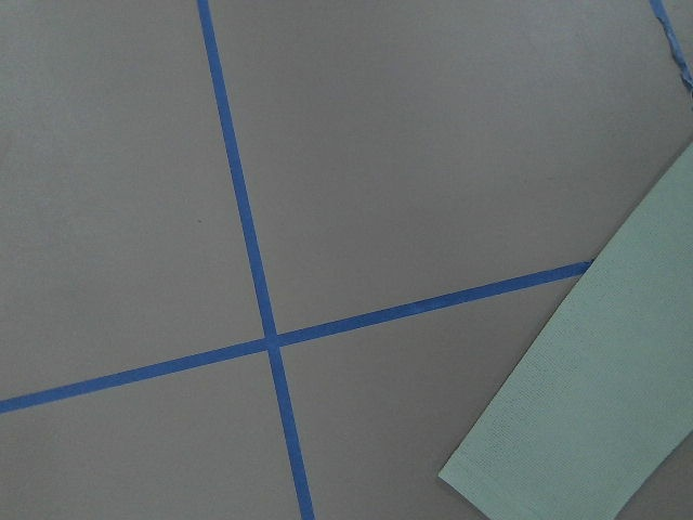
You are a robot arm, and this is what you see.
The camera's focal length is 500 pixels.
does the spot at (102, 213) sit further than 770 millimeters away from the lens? No.
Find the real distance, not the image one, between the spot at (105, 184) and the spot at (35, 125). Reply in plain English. Straight-line distance, the spot at (105, 184) to the spot at (35, 125): 90 millimeters.
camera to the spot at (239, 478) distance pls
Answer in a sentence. The distance from the camera to the spot at (239, 478) is 394 millimeters.
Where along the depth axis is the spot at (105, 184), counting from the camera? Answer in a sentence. The distance between the lens and the spot at (105, 184) is 439 millimeters.
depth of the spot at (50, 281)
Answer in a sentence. The spot at (50, 281) lies at roughly 426 millimeters from the camera.
